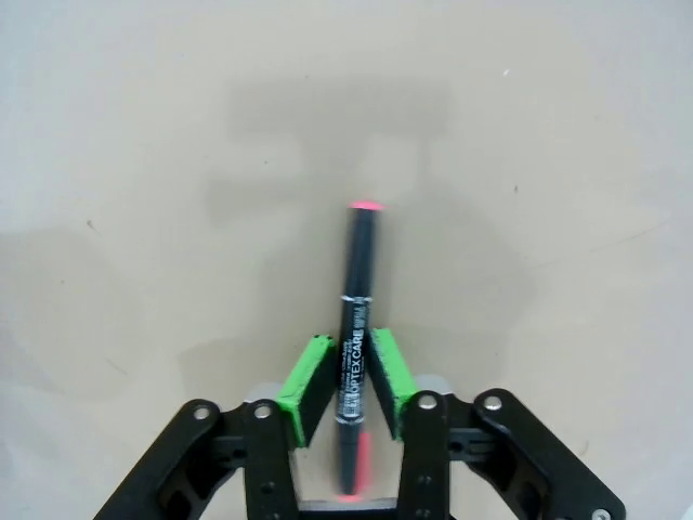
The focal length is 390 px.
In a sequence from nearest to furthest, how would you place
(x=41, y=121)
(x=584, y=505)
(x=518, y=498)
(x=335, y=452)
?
(x=584, y=505)
(x=518, y=498)
(x=41, y=121)
(x=335, y=452)

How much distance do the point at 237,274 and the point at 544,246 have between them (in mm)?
121

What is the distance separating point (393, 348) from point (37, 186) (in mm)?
158

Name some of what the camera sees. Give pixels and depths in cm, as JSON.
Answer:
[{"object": "dark red-tipped pen", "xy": [355, 314], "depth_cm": 14.0}]

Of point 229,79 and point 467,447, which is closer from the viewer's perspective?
point 467,447

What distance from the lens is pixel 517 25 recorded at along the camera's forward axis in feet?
0.401

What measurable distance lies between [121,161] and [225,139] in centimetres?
4.2

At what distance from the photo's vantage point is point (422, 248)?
142 millimetres

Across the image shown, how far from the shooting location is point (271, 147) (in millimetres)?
130

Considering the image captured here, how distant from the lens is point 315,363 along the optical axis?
0.127m

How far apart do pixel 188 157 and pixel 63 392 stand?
13.1cm

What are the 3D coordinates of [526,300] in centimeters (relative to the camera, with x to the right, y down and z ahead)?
(7.5, 1.4, 15.1)

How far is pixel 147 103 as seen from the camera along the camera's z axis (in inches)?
4.78

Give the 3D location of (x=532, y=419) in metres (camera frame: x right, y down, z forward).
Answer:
(0.049, 0.040, 0.091)

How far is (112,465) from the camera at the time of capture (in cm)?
16.0

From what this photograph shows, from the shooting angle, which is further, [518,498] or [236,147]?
[236,147]

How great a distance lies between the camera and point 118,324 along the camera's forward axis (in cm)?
14.2

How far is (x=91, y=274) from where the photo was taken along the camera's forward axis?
136 mm
